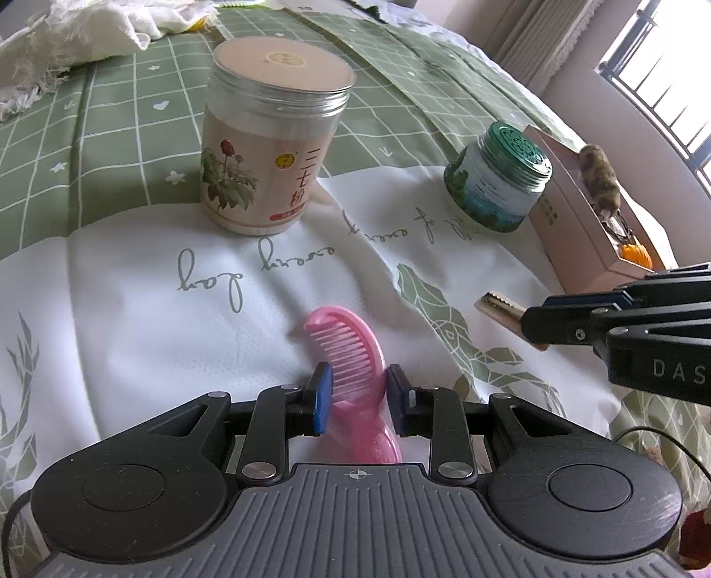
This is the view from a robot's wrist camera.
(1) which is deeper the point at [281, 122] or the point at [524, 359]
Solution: Out of the point at [281, 122] and the point at [524, 359], the one further from the camera is the point at [524, 359].
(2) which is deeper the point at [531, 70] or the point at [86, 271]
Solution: Out of the point at [531, 70] and the point at [86, 271], the one further from the camera is the point at [531, 70].
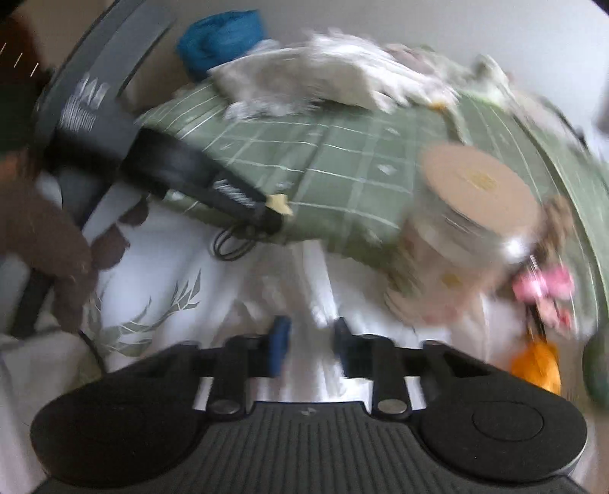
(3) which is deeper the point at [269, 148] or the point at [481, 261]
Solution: Out of the point at [269, 148] and the point at [481, 261], the one further from the camera is the point at [269, 148].
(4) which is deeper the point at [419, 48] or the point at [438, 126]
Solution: Out of the point at [419, 48] and the point at [438, 126], the one further from the camera is the point at [419, 48].
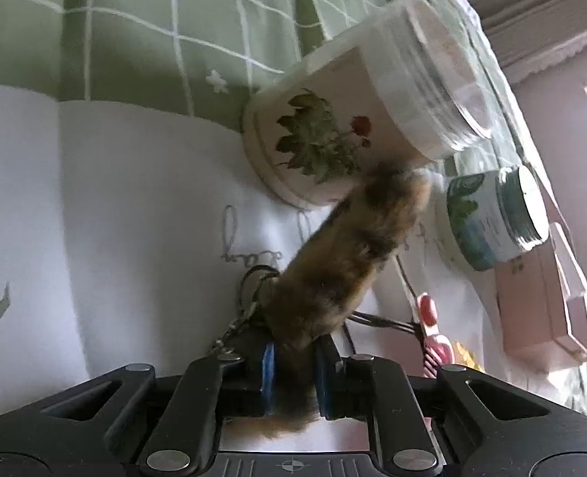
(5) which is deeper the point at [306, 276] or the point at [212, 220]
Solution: Out of the point at [306, 276] and the point at [212, 220], the one further from the camera is the point at [212, 220].
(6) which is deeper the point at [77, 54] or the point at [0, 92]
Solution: Out of the point at [77, 54] and the point at [0, 92], the one further from the camera is the point at [77, 54].
